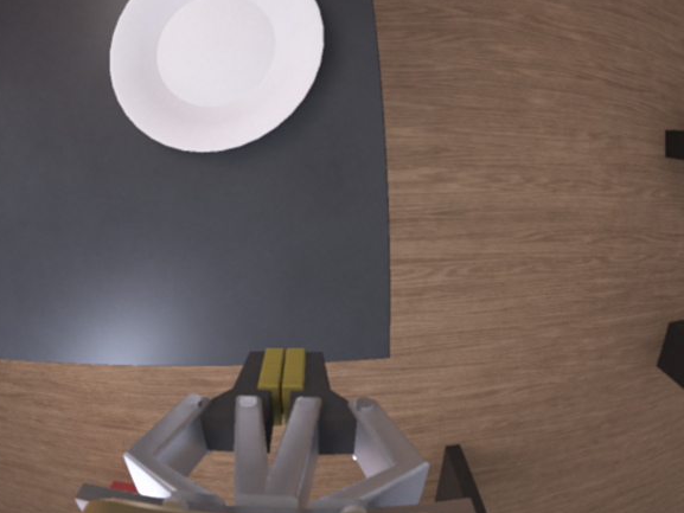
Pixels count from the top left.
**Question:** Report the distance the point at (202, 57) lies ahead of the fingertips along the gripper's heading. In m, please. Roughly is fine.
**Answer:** Roughly 0.30 meters ahead of the tips.

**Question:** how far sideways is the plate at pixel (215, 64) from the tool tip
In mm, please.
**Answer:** Maybe 95 millimeters left.

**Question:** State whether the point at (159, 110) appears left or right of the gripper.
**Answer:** Looks like left.

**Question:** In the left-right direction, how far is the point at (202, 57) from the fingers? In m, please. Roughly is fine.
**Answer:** 0.11 meters left or so.

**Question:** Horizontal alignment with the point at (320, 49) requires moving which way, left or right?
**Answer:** The point at (320, 49)? right.

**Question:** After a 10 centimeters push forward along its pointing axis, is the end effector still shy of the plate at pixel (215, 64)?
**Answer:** Yes.

